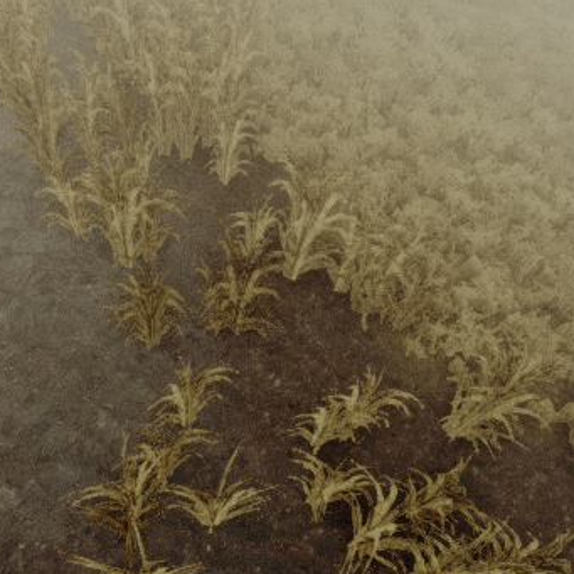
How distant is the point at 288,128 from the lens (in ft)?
27.5

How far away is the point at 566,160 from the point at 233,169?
18.5 ft

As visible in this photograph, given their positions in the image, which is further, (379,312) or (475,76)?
(475,76)

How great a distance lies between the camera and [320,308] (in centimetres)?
692

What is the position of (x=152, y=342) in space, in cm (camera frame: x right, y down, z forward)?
(-154, 62, 623)

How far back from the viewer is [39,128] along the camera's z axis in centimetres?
588

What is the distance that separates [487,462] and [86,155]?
20.3 feet

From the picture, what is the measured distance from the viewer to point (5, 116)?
309 inches

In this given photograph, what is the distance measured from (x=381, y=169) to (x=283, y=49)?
9.86 feet

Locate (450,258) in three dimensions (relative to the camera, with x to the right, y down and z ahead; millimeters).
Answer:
(2363, -426, 7719)

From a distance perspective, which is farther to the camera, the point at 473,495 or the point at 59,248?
the point at 59,248

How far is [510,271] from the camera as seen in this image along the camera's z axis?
7793mm

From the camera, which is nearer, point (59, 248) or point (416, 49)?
point (59, 248)

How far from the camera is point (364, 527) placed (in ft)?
16.7

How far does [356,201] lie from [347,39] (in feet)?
13.8

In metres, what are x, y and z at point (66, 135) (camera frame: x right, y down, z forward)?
(-3.21, -2.22, 7.84)

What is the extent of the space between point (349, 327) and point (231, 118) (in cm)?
304

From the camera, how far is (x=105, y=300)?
651 centimetres

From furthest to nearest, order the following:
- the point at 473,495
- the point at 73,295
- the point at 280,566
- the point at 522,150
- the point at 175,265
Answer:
the point at 522,150, the point at 175,265, the point at 73,295, the point at 473,495, the point at 280,566

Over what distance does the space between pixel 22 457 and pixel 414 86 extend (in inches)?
339

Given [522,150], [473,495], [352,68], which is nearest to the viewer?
[473,495]

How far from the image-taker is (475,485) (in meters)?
6.01

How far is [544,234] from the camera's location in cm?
801
